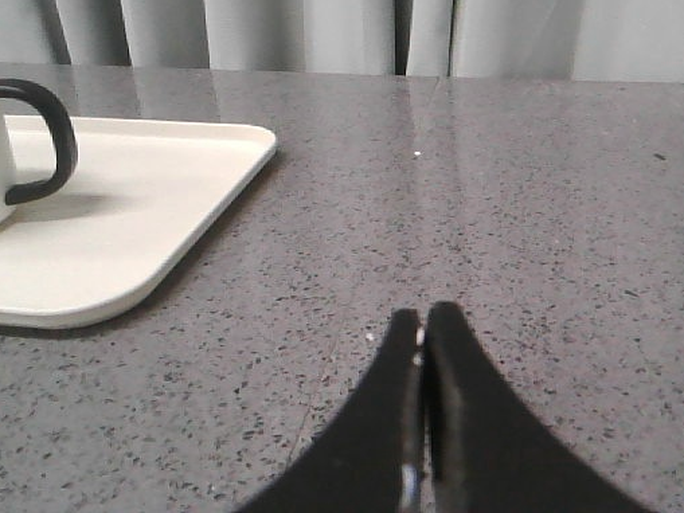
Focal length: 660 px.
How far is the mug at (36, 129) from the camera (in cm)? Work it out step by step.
True span ≈ 6.2 cm
Opposite edges: (36, 83), (36, 199)
Span in the image = 199 - 83 = 116 px
Depth = focal length · true span / span in the image = 660 · 6.2 / 116 = 35.3 cm
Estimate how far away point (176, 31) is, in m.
0.690
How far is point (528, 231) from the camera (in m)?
0.350
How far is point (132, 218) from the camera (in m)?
0.358
